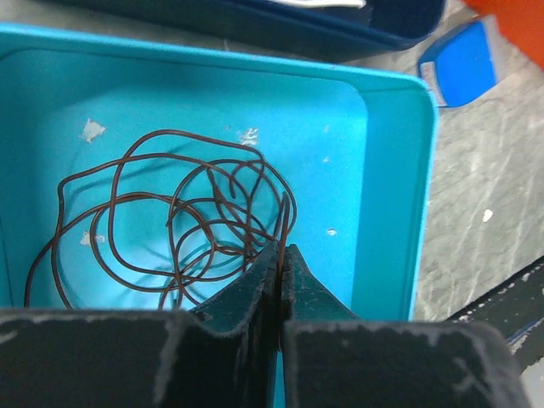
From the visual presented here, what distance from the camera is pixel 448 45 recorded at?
0.209m

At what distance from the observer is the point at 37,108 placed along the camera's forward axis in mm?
157

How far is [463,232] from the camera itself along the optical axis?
277 mm

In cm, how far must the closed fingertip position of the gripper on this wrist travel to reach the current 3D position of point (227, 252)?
5.9

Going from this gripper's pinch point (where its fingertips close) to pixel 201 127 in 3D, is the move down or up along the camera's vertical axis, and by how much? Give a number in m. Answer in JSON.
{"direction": "up", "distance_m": 0.056}

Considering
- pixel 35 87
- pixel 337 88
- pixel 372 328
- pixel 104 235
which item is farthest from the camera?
pixel 337 88

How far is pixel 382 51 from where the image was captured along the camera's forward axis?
6.47 inches

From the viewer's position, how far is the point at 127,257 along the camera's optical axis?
0.185 meters

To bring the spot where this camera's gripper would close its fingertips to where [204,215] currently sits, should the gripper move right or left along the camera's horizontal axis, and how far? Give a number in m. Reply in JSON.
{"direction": "left", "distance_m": 0.040}

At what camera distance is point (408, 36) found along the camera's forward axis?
0.167 m

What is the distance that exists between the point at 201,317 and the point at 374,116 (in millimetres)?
172

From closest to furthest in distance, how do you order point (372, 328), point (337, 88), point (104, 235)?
point (372, 328), point (104, 235), point (337, 88)

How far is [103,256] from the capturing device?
7.10 inches

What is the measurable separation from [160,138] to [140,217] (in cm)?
3.9

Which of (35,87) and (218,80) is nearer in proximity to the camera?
(35,87)

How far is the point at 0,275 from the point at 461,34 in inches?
10.30

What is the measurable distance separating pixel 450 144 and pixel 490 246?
106mm

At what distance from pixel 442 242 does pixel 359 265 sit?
0.082 meters

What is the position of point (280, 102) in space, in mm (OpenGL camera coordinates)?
(5, 54, -196)

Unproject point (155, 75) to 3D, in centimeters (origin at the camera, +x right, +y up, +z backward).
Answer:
(-5.2, 5.8, -17.0)

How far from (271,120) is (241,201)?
0.046m

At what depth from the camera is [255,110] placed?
0.628 feet

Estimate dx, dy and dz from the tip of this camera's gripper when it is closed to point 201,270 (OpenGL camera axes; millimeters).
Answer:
(-41, -17, -46)

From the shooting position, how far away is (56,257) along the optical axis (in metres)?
0.172

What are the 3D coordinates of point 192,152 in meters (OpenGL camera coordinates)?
(-0.039, 0.025, -0.184)

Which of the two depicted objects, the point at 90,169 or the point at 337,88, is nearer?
the point at 90,169

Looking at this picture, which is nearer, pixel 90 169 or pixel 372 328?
pixel 372 328
